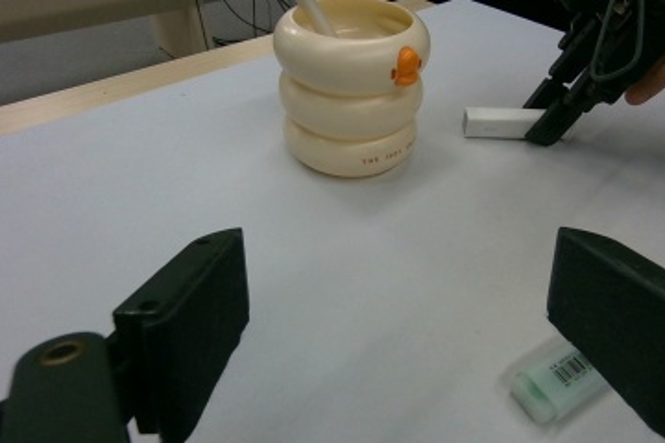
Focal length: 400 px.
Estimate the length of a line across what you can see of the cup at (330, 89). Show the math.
True size ≈ 9.5 cm
Edge pixels: (279, 89), (422, 89)
Size in the image = 422 - 279 = 143 px
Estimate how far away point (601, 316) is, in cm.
8.2
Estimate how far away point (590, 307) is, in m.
0.085
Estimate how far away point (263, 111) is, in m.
0.357
